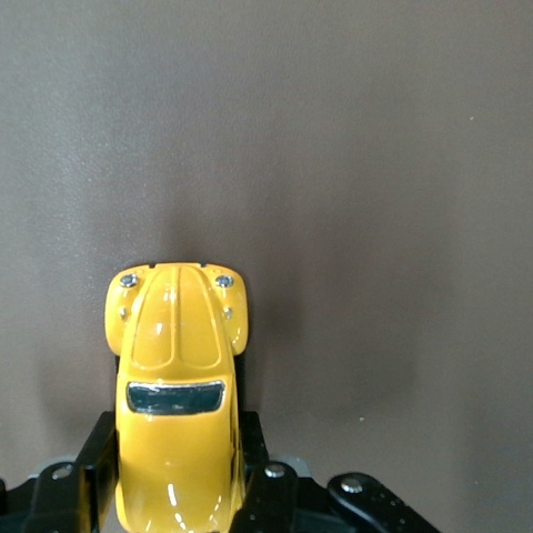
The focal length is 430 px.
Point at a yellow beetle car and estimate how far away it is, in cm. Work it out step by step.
Location: (176, 315)
Edges: (117, 398), (237, 398)
Size in pixels = 237 - 117 = 120 px
Physical size: about 3.7 cm
Depth = focal length * physical size / size in pixels = 430 * 3.7 / 120 = 13.3 cm
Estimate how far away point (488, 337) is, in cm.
16.1
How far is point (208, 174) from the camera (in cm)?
14.9
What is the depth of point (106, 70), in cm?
14.3
